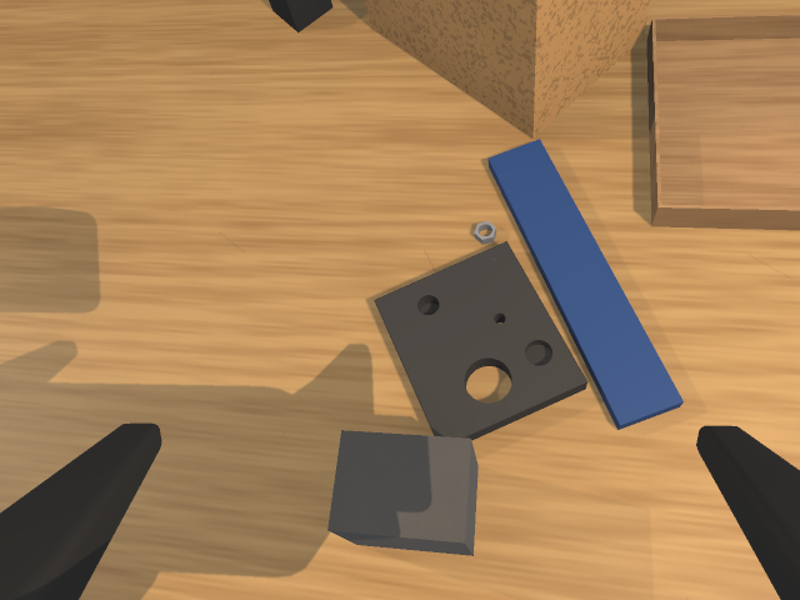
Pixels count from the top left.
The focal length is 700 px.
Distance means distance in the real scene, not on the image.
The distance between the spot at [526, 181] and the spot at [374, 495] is 18 cm.
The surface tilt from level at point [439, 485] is 0°.
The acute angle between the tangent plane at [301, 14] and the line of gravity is 0°.
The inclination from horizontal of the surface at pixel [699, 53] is 0°.
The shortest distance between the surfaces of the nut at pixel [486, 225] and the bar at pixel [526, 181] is 1 cm.
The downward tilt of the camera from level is 63°.
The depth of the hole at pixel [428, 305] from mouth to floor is 1 cm.
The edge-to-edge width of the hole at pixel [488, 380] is 2 cm.
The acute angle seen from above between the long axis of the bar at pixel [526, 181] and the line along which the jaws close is 71°.
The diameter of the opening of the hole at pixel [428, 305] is 1 cm.
